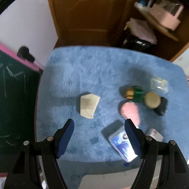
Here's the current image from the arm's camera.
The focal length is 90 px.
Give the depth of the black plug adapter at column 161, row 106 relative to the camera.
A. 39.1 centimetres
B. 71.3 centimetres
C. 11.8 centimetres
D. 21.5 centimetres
D.
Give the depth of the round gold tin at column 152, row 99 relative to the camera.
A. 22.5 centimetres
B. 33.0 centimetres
A.
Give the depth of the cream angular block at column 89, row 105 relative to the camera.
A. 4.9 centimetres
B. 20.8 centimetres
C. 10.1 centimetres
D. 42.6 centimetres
B.
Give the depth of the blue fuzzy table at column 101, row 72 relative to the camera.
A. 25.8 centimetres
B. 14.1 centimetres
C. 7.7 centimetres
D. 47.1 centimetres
A.
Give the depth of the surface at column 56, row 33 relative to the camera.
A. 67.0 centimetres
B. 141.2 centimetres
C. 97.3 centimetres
C.
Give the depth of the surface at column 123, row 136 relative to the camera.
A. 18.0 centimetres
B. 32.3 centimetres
A.
